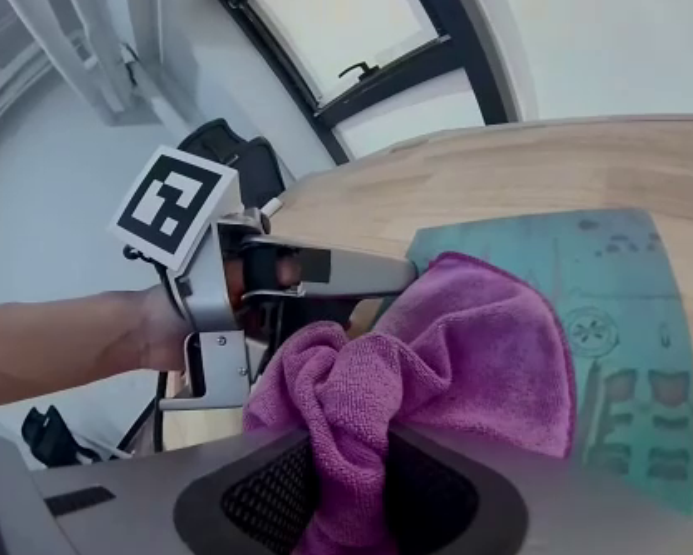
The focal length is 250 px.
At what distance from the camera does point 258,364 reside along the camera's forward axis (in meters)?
0.14

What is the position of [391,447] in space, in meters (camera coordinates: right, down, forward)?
(0.016, 0.062, 0.078)

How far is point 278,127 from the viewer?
1.14 m

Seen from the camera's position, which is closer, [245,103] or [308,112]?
[245,103]

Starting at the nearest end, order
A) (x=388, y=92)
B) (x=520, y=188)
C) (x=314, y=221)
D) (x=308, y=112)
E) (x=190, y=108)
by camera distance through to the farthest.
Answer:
1. (x=520, y=188)
2. (x=314, y=221)
3. (x=388, y=92)
4. (x=308, y=112)
5. (x=190, y=108)

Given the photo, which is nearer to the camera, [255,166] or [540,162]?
[540,162]

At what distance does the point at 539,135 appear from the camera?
282mm

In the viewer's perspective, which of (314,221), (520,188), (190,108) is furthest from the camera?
(190,108)

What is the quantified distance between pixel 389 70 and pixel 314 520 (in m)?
1.09

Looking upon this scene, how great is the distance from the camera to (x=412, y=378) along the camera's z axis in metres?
0.10

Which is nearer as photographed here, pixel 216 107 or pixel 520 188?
pixel 520 188

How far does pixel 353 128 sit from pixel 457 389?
1.30 meters

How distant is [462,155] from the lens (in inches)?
14.13

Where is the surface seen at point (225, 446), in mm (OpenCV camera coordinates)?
(-39, 52, 65)

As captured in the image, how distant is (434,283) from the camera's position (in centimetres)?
12.9

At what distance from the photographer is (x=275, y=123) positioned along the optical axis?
3.703 ft

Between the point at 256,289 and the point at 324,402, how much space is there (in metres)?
0.08

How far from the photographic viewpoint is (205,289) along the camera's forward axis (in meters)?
0.12

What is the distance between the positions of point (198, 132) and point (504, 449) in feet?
4.04

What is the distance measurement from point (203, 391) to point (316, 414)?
0.303ft

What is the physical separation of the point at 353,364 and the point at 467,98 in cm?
91.8

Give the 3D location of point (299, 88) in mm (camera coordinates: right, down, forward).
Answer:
(-233, -931, 1089)

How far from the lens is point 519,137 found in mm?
308
